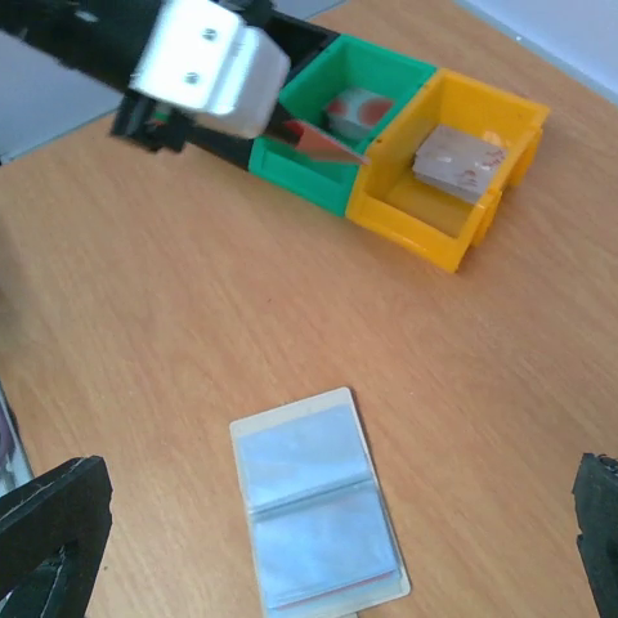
**If I want the jaws centered on the reddish credit card vertically in the wrist view, how far up or down do I go?**
Up 2.5 centimetres

**how far do I still have to push forward to be even with the reddish credit card**
26.7 centimetres

**Would a move to the left bring the gripper in line with the reddish credit card?**
Yes

